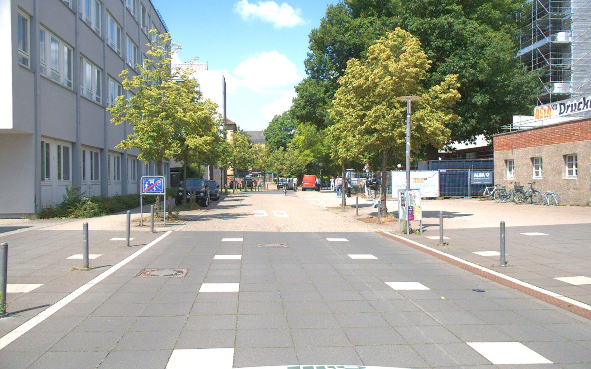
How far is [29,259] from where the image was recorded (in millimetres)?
9447

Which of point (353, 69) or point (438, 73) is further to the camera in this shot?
point (438, 73)

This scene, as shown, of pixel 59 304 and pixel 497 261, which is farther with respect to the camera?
pixel 497 261

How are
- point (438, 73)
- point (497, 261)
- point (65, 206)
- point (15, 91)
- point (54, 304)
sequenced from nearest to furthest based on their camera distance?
point (54, 304)
point (497, 261)
point (15, 91)
point (65, 206)
point (438, 73)

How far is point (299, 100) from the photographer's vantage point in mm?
46988

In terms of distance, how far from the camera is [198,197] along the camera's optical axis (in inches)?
1115

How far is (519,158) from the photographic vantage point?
29860 millimetres

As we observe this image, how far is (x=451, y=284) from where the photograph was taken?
7.73 metres

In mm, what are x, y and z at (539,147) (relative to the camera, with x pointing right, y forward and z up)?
(13362, 27798, 1842)

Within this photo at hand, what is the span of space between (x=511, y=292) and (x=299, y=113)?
39.6 m

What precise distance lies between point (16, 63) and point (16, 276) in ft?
40.6

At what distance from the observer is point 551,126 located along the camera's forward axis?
26.6 metres

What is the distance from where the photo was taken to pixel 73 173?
2362cm

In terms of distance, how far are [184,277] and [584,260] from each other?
7460 mm

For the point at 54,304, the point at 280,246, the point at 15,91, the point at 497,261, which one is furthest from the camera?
the point at 15,91

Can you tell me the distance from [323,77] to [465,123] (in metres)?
14.6

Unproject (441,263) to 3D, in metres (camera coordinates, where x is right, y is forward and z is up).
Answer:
(2.75, 9.66, -1.52)

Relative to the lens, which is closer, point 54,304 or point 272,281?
point 54,304

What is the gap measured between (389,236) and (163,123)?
9.40m

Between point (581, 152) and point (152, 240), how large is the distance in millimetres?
21160

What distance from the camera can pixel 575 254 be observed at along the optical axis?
1021 centimetres

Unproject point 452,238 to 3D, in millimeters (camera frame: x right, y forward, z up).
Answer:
(4088, 13311, -1459)

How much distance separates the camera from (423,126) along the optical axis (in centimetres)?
1784
